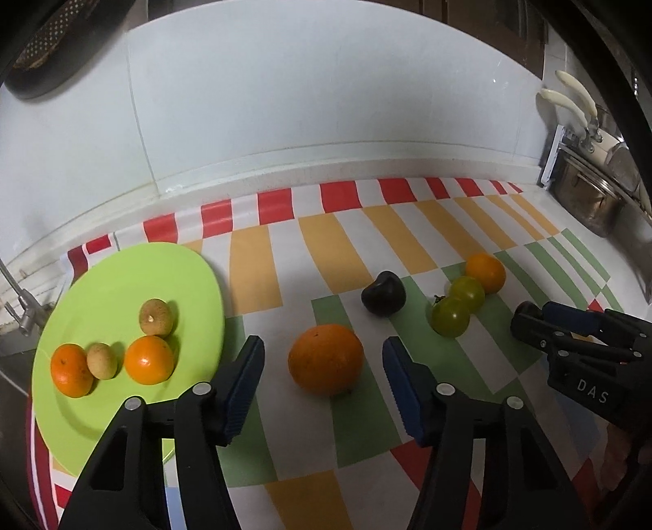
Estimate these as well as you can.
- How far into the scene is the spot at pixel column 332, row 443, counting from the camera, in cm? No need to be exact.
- approximately 11 centimetres
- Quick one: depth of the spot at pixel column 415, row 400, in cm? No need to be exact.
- approximately 7 centimetres
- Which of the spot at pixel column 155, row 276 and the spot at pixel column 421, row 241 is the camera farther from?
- the spot at pixel column 421, row 241
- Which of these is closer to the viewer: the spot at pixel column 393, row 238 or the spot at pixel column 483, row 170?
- the spot at pixel column 393, row 238
